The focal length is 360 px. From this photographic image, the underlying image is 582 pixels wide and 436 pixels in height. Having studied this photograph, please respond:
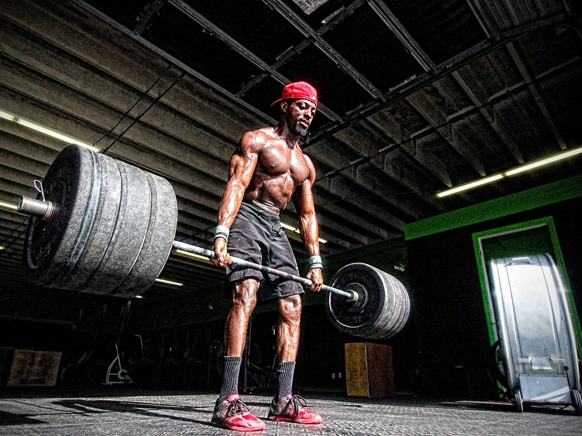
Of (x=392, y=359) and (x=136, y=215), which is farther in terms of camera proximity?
(x=392, y=359)

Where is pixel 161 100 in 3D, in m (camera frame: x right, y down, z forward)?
(-1.36, -1.24, 3.78)

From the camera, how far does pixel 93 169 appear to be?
119 cm

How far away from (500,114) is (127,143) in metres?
4.56

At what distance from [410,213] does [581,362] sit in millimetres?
3009

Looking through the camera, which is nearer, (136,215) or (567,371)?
(136,215)

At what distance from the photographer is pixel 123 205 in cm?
121

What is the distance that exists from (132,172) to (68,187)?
8.4 inches

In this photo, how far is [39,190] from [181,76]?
8.43ft

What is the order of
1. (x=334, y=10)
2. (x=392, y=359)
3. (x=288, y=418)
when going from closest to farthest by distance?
(x=288, y=418), (x=334, y=10), (x=392, y=359)

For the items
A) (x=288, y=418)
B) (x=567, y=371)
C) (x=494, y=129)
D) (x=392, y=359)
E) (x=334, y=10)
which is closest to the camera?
(x=288, y=418)

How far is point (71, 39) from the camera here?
3.15m

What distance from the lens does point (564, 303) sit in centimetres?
219

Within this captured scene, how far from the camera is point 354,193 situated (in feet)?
19.5

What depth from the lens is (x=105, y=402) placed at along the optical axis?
8.81 ft

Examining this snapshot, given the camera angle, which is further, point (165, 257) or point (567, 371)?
point (567, 371)

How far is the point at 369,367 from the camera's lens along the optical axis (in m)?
4.98

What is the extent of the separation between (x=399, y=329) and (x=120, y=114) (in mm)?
3632

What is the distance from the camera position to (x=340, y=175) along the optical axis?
5.50 metres

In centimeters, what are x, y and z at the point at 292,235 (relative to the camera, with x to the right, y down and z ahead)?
(4, 35, 729)

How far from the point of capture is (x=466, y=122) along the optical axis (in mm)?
4404

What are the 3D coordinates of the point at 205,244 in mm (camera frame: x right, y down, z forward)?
(-1825, 573, 7668)

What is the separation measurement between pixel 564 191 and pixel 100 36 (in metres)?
5.83
